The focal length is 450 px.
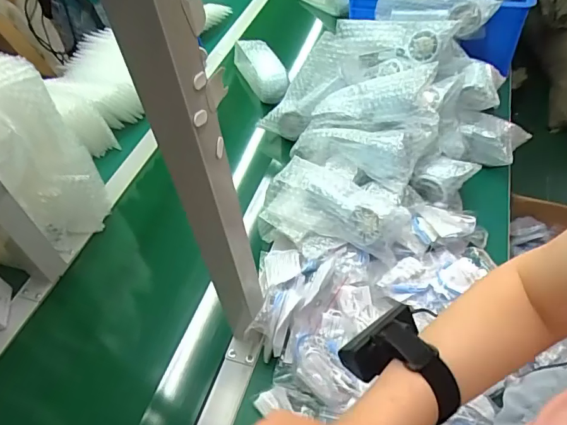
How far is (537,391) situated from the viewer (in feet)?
1.39

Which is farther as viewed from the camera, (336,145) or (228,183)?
(336,145)

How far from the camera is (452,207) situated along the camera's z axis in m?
0.70

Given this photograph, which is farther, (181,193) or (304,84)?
(304,84)

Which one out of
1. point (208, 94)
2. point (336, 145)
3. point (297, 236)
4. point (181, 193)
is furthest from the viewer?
point (336, 145)

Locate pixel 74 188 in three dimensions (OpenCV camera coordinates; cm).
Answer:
(-32.1, -3.6, 68.9)

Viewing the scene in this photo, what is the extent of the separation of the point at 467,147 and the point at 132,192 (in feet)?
2.21

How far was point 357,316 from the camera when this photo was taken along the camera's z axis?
54.7 cm

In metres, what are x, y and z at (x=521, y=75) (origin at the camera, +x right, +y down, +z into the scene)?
(0.987, -0.569, 1.858)

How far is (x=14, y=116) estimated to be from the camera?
60.4 cm

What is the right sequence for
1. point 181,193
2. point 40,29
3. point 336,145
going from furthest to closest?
point 40,29 → point 336,145 → point 181,193

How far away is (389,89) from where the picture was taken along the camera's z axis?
680 millimetres

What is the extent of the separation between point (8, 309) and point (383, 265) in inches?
21.38

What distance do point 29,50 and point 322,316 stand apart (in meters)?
1.52

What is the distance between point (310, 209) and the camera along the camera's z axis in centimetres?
63.1

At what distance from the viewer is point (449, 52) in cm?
76.7

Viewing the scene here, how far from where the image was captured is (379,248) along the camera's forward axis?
23.19 inches

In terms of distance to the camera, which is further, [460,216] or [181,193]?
[460,216]

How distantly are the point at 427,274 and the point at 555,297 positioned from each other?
29.3cm

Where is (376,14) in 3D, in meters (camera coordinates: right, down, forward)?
(0.169, -0.360, 0.813)

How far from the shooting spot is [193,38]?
1.009 feet

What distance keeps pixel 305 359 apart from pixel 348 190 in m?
0.23

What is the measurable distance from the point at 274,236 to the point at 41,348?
0.46 m
